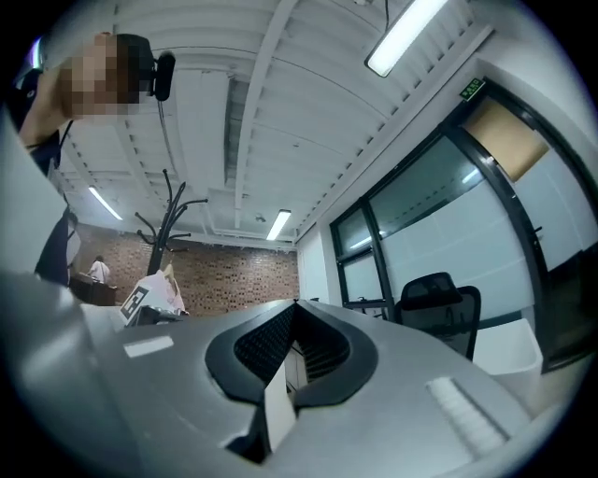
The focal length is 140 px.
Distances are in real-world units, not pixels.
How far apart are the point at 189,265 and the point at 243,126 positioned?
3.112 meters

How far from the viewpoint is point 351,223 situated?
2468 mm

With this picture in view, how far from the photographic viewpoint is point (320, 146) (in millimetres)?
1624

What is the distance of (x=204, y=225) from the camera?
248.5 centimetres

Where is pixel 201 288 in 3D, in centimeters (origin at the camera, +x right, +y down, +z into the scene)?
(-214.9, 125.1, 265.2)

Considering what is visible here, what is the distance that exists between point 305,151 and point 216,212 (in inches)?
84.62

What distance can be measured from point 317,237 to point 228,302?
2423 millimetres

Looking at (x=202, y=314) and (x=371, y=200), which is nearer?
(x=371, y=200)

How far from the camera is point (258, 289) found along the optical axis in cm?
310.2

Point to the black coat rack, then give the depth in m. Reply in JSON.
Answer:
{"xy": [171, 218], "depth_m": 0.558}

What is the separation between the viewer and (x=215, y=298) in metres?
2.680

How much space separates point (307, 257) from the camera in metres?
3.185

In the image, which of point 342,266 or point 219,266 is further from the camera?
point 219,266

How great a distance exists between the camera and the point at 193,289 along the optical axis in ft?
8.432

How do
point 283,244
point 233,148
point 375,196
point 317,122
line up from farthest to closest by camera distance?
point 283,244 > point 375,196 > point 233,148 > point 317,122

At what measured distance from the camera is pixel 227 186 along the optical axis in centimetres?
213.2

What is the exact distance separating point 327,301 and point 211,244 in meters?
2.909

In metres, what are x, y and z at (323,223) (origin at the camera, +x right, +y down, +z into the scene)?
(0.536, -0.175, 2.899)

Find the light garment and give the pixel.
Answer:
(168, 288)
